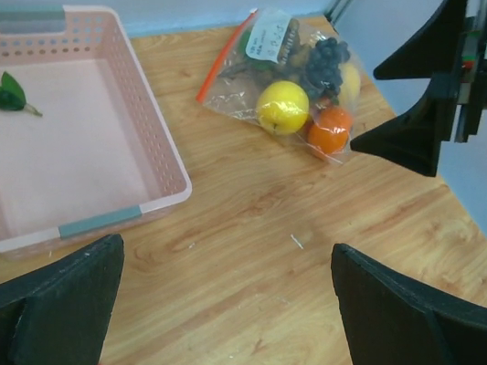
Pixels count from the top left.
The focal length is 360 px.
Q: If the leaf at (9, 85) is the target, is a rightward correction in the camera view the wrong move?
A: yes
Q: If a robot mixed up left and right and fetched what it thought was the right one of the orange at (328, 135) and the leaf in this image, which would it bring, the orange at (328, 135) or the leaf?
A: the leaf
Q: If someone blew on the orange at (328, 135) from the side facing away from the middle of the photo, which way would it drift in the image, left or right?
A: left
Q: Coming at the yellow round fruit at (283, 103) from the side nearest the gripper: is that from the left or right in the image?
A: left
